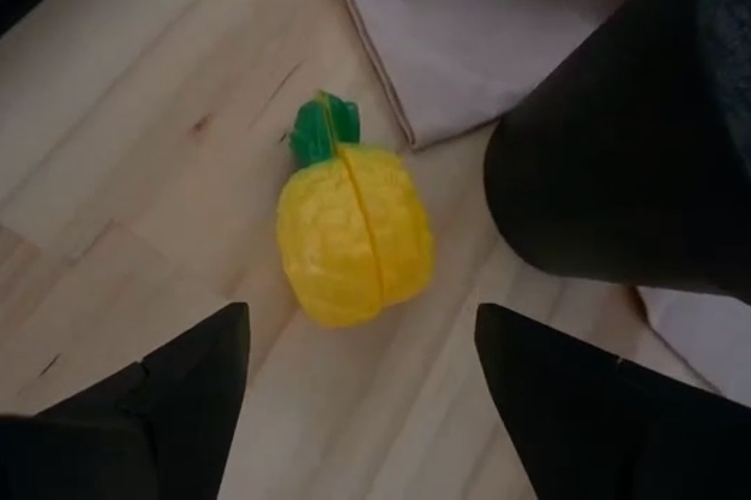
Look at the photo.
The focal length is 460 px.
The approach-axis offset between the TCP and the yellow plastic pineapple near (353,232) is 1 inch.
